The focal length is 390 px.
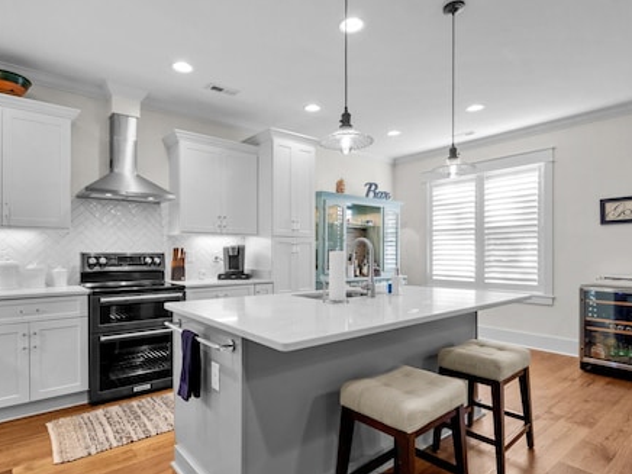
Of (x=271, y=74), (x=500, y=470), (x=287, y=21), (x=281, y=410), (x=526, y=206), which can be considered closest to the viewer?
(x=281, y=410)

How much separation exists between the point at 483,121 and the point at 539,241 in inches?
64.3

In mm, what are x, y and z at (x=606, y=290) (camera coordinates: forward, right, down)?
(4143, 2923, 558)

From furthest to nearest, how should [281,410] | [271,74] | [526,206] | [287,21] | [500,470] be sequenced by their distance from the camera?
[526,206], [271,74], [287,21], [500,470], [281,410]

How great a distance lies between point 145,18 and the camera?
8.64 feet

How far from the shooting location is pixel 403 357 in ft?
7.54

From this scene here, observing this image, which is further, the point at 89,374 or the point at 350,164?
the point at 350,164

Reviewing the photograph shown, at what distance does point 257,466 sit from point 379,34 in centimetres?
284

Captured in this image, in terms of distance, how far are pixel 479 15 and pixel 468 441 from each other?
279 cm

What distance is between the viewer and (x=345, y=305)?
2.24m

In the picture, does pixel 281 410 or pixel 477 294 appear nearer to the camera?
pixel 281 410

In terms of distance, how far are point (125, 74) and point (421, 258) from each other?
472 cm

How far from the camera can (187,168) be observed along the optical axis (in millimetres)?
3994

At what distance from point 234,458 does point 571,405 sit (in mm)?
2940

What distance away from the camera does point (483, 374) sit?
2.20 m

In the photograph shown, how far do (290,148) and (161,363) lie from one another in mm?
2673

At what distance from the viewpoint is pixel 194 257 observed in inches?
169

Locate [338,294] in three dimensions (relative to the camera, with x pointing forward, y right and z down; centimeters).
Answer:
(233, 13, 35)

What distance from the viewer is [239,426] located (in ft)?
5.28

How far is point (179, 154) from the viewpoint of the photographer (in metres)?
3.96

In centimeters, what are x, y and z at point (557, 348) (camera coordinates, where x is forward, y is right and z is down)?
(486, 289, 136)

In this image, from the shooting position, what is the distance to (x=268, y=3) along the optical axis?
2.53 metres

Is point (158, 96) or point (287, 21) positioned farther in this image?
point (158, 96)
